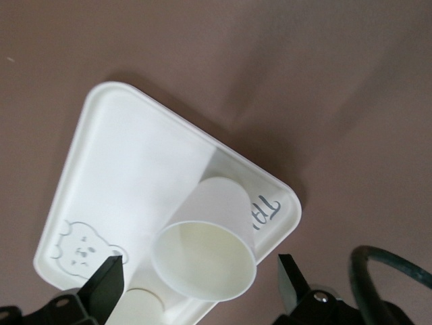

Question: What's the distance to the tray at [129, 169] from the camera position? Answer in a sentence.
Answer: The tray at [129, 169] appears at a camera distance of 262mm.

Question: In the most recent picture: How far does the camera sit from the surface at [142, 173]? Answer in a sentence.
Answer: Along the camera's viewing axis, the surface at [142, 173] is 260mm out.

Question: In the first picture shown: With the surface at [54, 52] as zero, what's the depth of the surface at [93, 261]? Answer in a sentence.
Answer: Compared with the surface at [54, 52], the surface at [93, 261] is farther from the lens by 106mm.

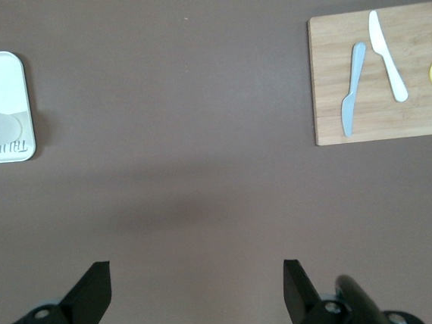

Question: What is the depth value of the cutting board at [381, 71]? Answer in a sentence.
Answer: The camera's distance to the cutting board at [381, 71] comes out to 544mm.

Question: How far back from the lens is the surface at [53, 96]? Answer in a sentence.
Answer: The surface at [53, 96] has a depth from the camera of 590mm.

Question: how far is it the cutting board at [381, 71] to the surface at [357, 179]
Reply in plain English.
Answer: Straight-line distance, the cutting board at [381, 71] to the surface at [357, 179]: 212mm.

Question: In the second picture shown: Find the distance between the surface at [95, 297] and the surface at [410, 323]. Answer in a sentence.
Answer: The actual distance between the surface at [95, 297] and the surface at [410, 323] is close to 122mm.

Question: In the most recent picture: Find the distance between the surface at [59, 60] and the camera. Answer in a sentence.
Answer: The surface at [59, 60] sits 579mm from the camera.

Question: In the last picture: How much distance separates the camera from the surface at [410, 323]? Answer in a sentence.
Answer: From the lens, the surface at [410, 323] is about 92mm away.

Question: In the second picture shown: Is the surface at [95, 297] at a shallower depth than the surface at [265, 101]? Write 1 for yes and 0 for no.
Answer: 1

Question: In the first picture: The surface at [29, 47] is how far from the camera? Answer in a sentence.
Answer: The distance between the lens and the surface at [29, 47] is 231mm.

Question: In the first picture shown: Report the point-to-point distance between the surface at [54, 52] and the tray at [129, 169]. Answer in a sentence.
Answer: The distance separating the surface at [54, 52] and the tray at [129, 169] is roughly 122mm.

